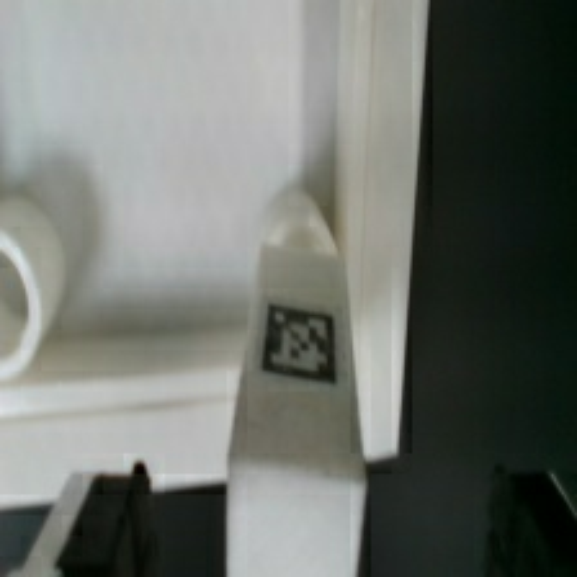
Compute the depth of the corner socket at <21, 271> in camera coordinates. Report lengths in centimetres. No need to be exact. 15 centimetres
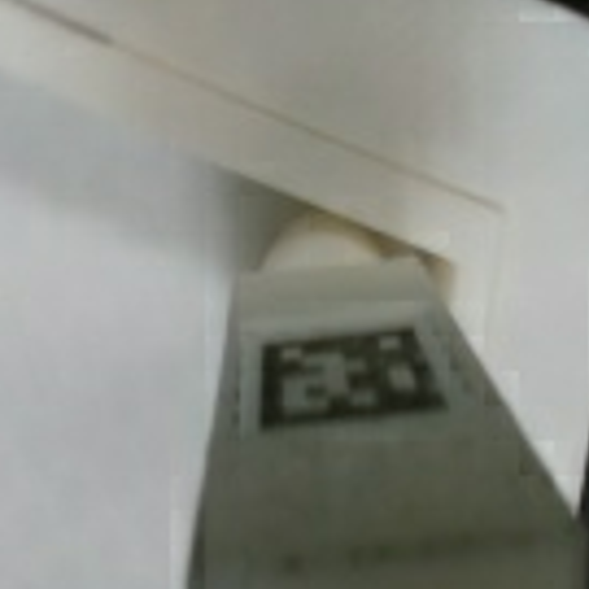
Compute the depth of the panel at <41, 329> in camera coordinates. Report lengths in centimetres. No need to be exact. 15 centimetres
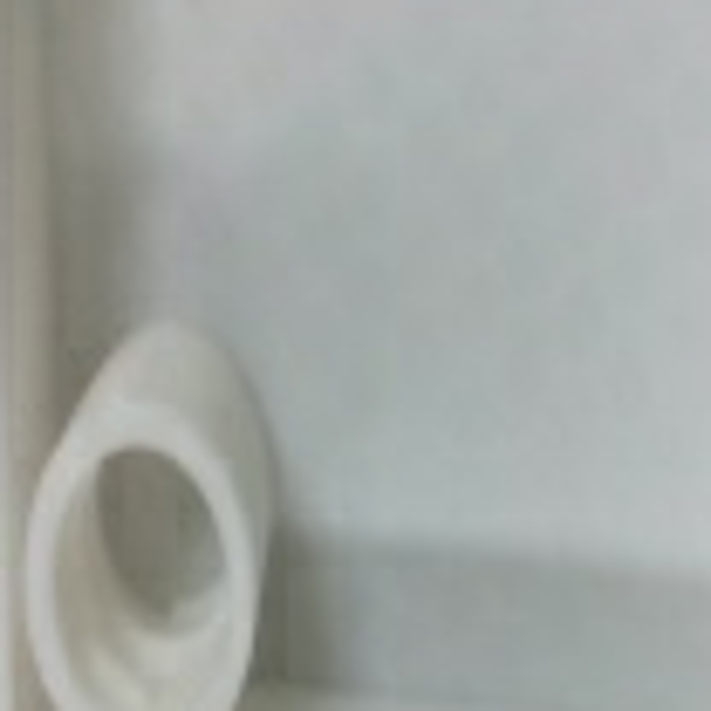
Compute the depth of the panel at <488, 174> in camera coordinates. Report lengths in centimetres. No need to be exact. 17 centimetres
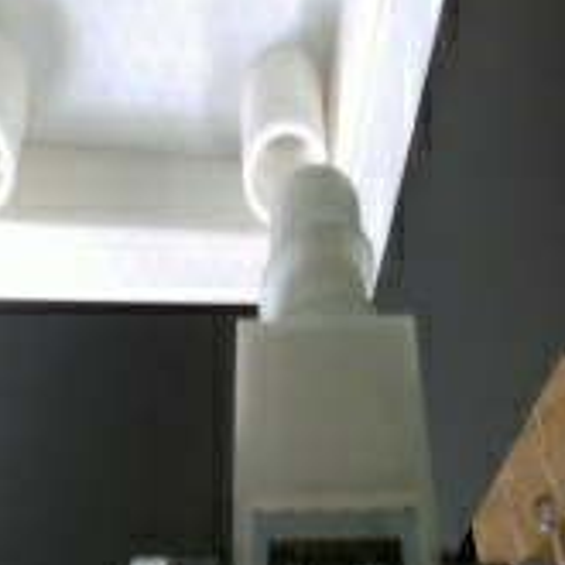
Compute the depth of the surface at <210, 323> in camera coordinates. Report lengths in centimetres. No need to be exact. 29 centimetres
